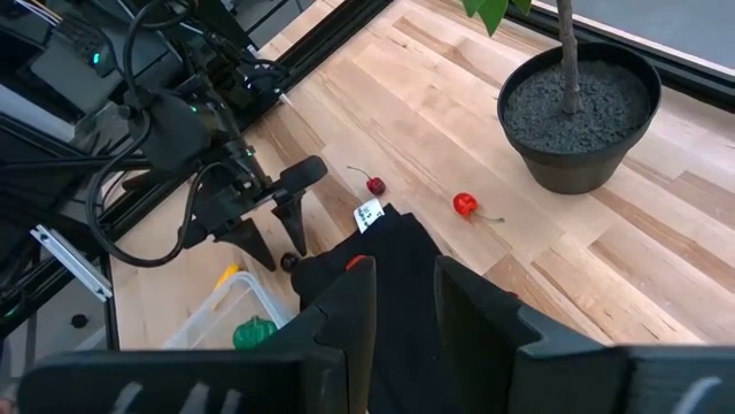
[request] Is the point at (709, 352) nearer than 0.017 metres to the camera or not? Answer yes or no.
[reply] no
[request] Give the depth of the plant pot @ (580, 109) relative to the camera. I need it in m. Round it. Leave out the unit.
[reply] 0.32
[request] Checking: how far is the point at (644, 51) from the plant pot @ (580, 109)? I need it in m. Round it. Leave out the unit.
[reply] 0.16
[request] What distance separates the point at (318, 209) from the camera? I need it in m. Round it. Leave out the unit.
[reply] 0.50
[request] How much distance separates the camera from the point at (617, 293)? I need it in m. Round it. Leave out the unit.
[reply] 0.32
